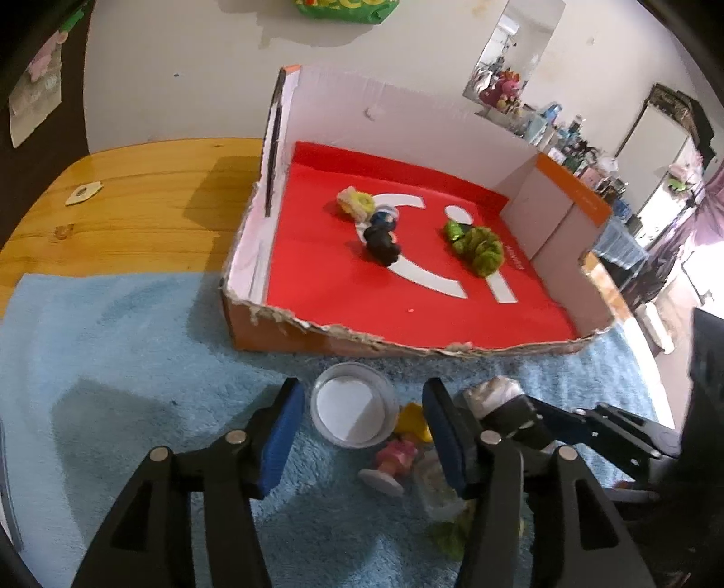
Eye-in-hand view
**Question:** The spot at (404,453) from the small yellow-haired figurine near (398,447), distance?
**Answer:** around 0.4 centimetres

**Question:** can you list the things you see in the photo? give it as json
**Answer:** ["black gripper", "open cardboard box with a red bottom", "small toy figures", "crumpled green item", "round clear-rimmed lid or container", "blue cloth", "wooden table", "mirror on the wall", "bottles in the background"]

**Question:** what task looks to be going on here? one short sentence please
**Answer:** it looks like small toys and other little items are being picked up off the blue cloth and put in the red-bottomed cardboard box.

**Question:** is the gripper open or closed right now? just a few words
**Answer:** it's open

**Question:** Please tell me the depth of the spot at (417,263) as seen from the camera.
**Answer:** around 20.1 centimetres

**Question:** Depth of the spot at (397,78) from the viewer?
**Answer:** around 83.0 centimetres

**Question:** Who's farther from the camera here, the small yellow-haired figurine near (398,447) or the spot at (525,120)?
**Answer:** the spot at (525,120)

